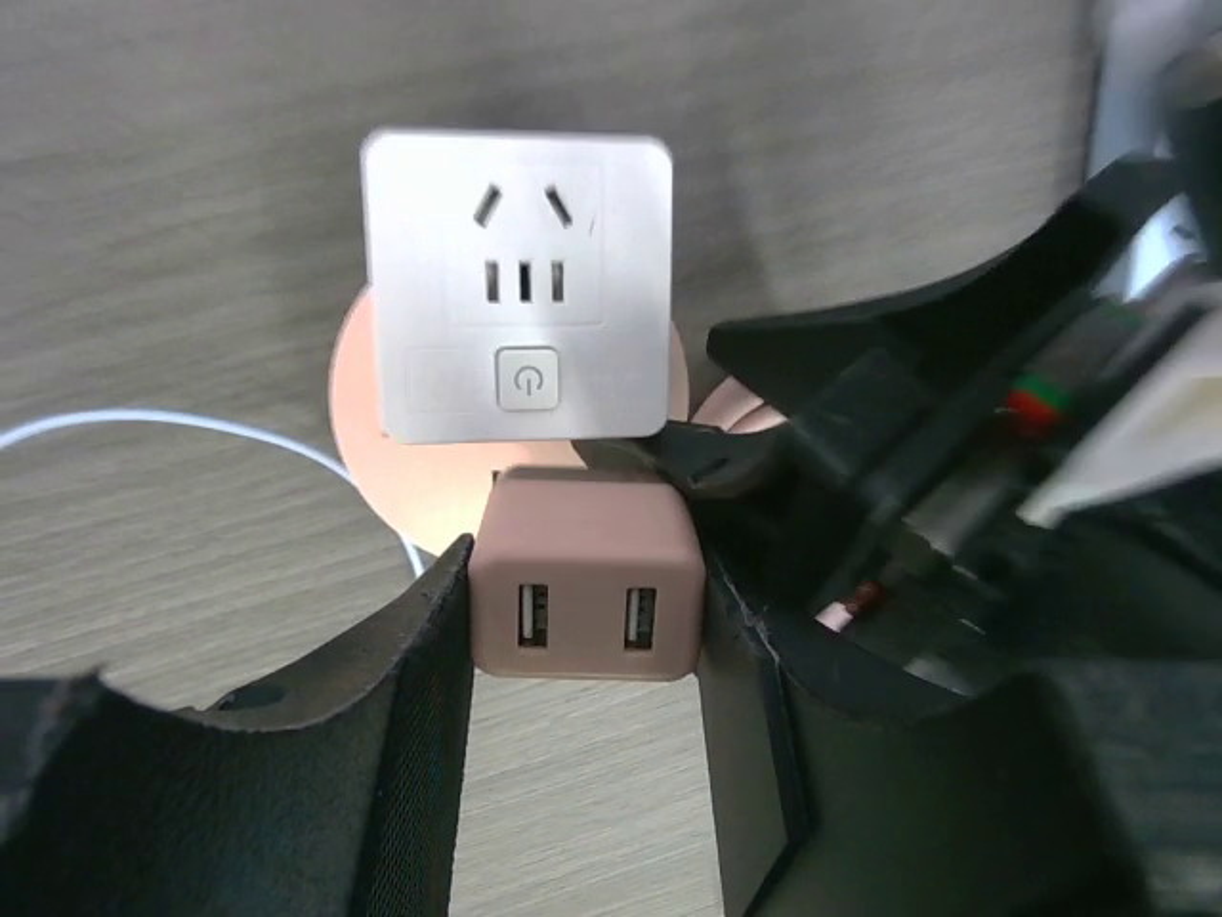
the white plug at (520,247) depth estimate: 15 cm
